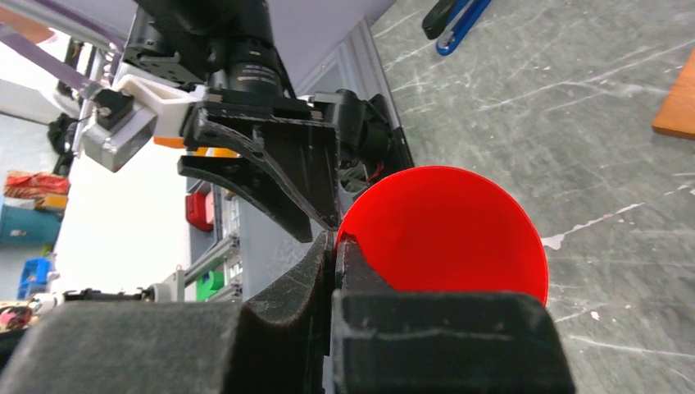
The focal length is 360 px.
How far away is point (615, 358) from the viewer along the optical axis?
1.071ft

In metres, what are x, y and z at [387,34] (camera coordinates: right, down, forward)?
(0.061, -0.294, 0.650)

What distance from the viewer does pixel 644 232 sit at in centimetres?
33.2

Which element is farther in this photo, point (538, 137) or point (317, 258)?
point (538, 137)

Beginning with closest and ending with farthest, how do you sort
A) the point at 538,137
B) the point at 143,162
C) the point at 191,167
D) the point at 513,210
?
1. the point at 513,210
2. the point at 191,167
3. the point at 538,137
4. the point at 143,162

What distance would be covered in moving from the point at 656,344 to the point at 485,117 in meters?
0.300

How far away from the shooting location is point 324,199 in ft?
0.854

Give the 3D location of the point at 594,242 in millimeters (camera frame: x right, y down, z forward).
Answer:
(245, 48, 358)

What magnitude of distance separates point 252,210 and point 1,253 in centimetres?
227.7

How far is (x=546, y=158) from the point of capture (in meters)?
0.409

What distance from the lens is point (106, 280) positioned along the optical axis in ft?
6.922

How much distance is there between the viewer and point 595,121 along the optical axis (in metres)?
0.381

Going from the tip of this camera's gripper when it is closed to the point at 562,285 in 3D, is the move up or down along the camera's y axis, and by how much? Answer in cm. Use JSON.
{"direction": "down", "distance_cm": 7.5}

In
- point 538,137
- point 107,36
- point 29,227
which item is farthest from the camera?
point 29,227

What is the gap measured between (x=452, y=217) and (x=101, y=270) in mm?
2552

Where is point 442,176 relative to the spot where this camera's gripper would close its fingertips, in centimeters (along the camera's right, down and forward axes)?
(4.1, -2.6, -0.9)

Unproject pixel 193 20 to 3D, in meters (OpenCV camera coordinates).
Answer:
(-0.112, -0.122, 0.246)

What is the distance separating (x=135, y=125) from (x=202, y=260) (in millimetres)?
804

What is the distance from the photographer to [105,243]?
2.212m

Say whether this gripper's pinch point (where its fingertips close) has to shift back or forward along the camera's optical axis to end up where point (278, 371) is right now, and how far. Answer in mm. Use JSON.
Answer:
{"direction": "back", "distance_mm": 101}

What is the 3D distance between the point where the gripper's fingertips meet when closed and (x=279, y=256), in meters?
0.608

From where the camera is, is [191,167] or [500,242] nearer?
[500,242]

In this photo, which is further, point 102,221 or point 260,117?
point 102,221

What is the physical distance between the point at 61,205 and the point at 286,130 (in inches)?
108.87

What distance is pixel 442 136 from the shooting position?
1.695 feet

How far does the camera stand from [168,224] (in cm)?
254.0
